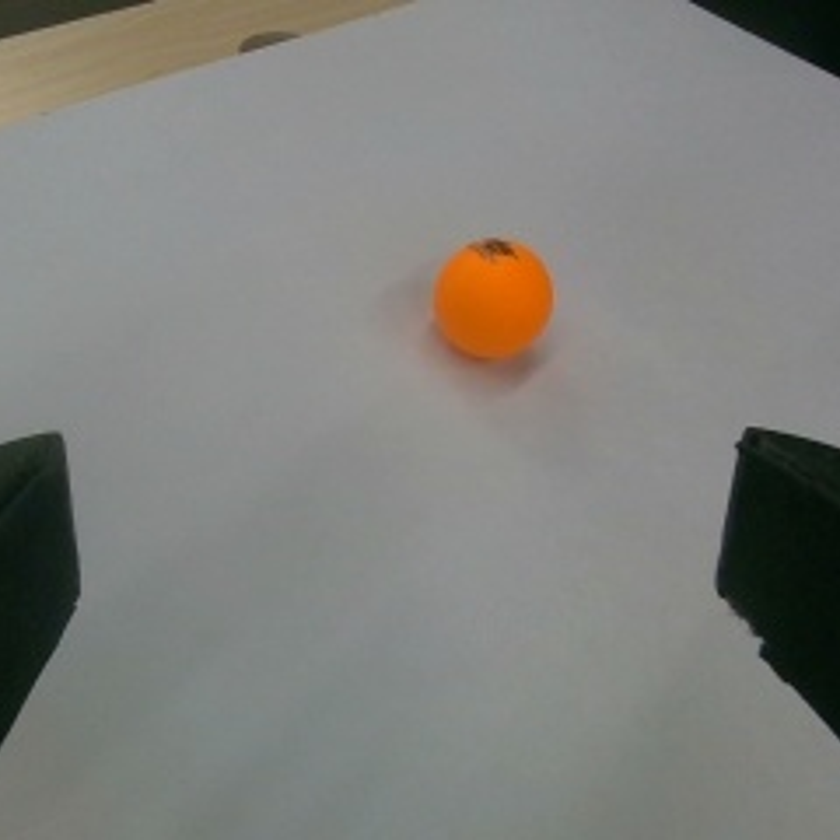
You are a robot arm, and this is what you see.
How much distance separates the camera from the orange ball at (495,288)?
0.243 m
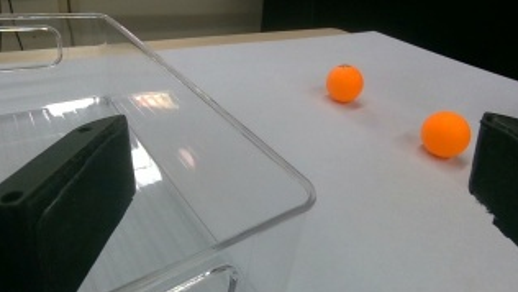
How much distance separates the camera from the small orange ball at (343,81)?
0.373 m
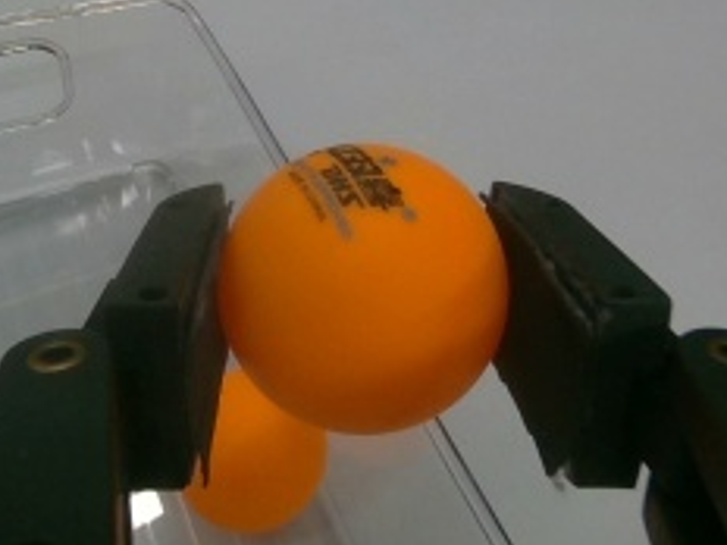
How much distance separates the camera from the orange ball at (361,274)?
0.068 m
